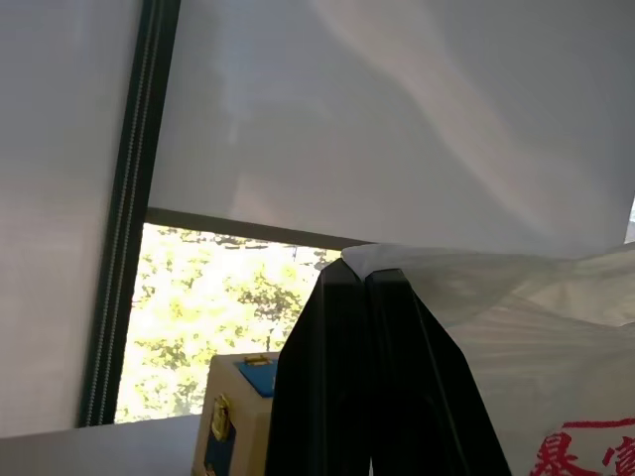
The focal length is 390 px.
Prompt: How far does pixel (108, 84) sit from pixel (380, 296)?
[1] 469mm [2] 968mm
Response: 1

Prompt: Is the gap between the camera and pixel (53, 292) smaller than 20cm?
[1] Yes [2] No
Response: 2

